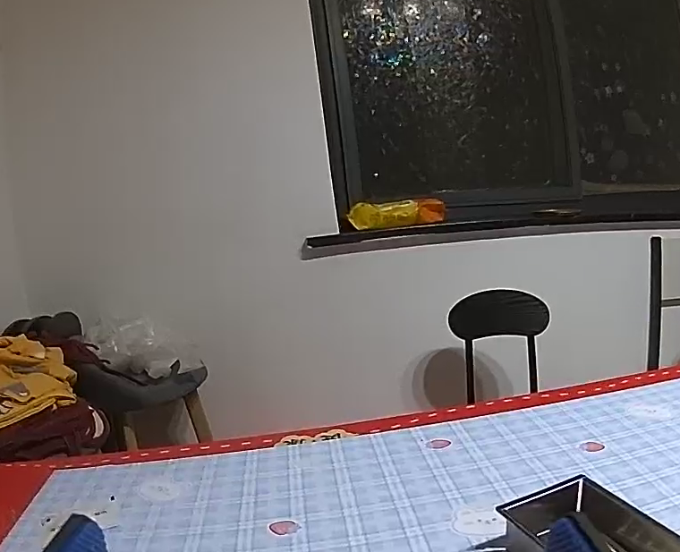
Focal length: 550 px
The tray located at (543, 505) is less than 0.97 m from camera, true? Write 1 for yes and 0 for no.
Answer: 1
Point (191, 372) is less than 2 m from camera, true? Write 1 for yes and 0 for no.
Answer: 1
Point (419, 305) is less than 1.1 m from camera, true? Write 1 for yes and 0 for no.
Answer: 0
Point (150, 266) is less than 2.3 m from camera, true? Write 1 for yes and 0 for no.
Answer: 1
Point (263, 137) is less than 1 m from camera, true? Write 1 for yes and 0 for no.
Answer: 0
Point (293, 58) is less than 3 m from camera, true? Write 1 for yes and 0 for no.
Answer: 1
